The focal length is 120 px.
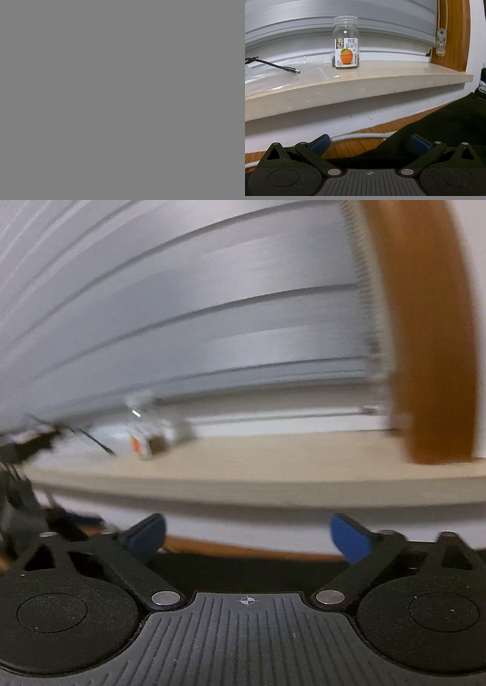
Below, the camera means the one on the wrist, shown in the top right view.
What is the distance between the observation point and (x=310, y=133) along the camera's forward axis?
18.6 centimetres

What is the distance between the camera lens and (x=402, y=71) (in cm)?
19.4

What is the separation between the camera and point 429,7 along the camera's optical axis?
26.5 cm

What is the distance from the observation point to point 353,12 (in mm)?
206

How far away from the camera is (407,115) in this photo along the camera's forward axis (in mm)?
277

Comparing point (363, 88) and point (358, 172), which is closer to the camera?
point (358, 172)

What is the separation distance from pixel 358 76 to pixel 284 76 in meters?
0.11

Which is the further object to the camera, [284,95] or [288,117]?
[288,117]

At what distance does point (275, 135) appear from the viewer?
0.516 ft

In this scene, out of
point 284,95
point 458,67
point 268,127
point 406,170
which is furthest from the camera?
point 458,67

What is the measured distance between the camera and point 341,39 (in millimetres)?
174

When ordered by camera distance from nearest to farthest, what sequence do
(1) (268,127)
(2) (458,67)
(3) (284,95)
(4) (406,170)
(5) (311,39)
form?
(4) (406,170), (3) (284,95), (1) (268,127), (5) (311,39), (2) (458,67)

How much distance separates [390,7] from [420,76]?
182 mm

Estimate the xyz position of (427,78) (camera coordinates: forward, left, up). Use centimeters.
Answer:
(20.1, -11.0, 3.5)

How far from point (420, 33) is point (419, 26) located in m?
0.02

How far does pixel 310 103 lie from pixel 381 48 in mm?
228

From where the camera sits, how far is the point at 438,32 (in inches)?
11.73

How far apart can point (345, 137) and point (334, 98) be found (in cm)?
8.8

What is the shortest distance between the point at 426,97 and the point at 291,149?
0.30m

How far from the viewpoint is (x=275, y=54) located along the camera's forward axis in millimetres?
182

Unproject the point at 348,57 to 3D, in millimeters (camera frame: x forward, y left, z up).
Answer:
(183, 26, 61)

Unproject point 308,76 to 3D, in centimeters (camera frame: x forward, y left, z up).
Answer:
(14.9, 7.4, 2.9)

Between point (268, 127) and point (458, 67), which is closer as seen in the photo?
point (268, 127)
